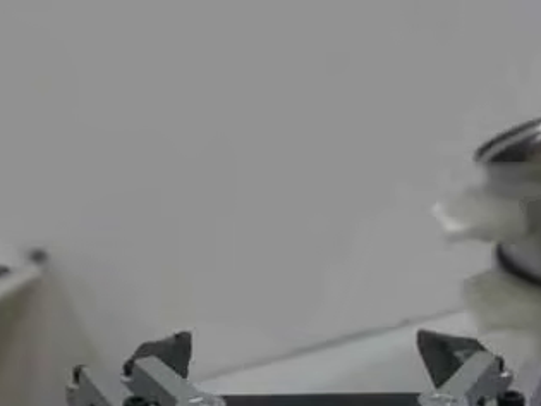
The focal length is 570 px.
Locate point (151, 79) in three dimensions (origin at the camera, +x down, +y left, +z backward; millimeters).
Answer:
(-146, 141, -676)

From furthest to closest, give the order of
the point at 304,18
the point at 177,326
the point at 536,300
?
the point at 177,326 > the point at 304,18 > the point at 536,300

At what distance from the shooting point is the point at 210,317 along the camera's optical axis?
28.17 inches

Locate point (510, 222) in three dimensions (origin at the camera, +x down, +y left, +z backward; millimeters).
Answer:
(11, -139, -323)

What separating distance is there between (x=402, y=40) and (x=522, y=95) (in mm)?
150

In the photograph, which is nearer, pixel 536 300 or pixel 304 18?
pixel 536 300

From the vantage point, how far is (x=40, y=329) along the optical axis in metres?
0.740

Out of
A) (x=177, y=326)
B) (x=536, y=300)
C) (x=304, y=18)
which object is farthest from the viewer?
(x=177, y=326)

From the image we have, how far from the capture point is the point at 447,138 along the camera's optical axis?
0.652 meters

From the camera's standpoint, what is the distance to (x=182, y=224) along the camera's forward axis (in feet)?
2.298

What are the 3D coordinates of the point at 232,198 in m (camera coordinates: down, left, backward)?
(-0.005, 0.046, -0.690)

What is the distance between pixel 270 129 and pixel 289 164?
0.152 feet

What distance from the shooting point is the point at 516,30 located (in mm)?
625

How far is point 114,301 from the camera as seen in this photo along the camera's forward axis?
725 millimetres

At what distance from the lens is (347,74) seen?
0.652 m

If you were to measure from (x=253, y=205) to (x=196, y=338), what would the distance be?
0.614ft

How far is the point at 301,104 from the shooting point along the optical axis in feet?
2.174

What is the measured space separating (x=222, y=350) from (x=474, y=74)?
1.480ft

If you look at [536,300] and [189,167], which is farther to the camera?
[189,167]

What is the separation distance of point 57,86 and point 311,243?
1.191 ft

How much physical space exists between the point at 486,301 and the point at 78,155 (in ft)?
1.709

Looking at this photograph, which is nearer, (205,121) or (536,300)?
(536,300)

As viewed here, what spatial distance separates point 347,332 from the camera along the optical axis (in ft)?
2.300
